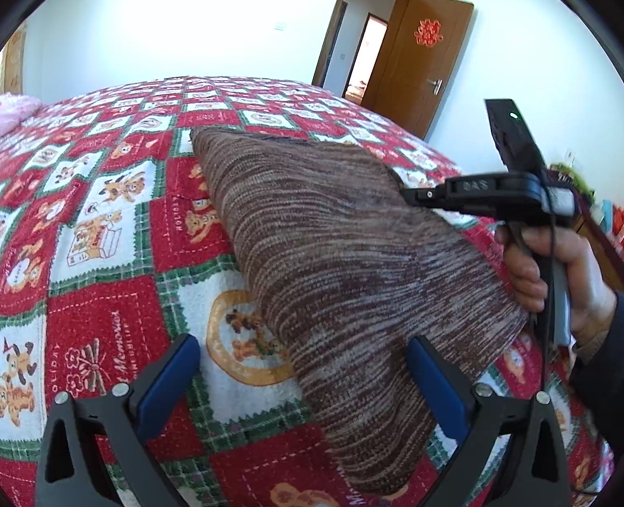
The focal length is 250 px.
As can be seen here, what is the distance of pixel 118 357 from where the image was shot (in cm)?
8.0

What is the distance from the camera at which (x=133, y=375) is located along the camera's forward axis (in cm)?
7.8

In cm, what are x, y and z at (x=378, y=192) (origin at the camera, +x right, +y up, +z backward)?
(5.4, 5.0, -19.4)

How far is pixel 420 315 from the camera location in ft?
0.40

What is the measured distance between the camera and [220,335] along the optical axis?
0.10 meters

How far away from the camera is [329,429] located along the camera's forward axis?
0.07m

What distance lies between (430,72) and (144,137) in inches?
91.64

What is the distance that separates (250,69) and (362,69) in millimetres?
2731

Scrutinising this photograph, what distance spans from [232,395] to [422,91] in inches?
96.35

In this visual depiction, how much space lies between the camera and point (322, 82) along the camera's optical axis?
3.20 meters

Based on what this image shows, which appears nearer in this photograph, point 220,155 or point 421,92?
point 220,155

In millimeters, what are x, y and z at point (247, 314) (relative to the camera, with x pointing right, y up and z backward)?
(-32, -30, -117)

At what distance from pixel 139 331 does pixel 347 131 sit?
0.43m

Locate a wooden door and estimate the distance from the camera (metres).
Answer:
[422,71], 1.608 metres

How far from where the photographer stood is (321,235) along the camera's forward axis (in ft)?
0.40

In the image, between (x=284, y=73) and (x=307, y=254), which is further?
(x=284, y=73)

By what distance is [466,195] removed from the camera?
0.498ft

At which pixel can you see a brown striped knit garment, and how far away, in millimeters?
(329, 253), 113 millimeters

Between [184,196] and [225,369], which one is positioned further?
[184,196]
